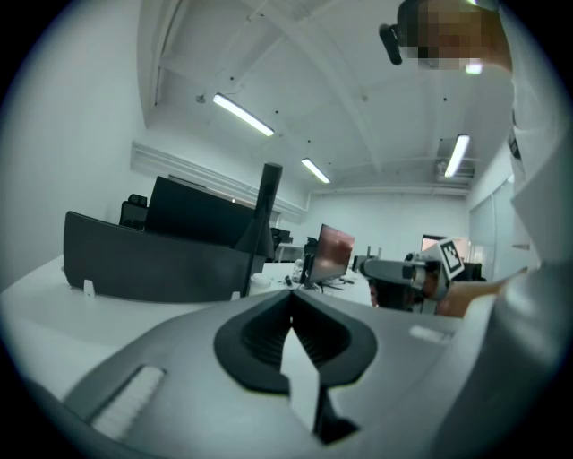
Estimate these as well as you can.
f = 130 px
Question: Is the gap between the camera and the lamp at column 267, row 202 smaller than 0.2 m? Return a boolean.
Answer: False

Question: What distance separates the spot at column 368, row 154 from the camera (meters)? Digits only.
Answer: 3.00

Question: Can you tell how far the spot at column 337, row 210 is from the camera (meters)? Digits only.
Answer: 4.39

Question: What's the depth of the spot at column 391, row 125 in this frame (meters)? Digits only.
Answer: 1.90

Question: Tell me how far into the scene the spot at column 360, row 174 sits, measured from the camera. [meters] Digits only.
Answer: 3.90

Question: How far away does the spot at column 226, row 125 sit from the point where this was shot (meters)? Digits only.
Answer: 2.66

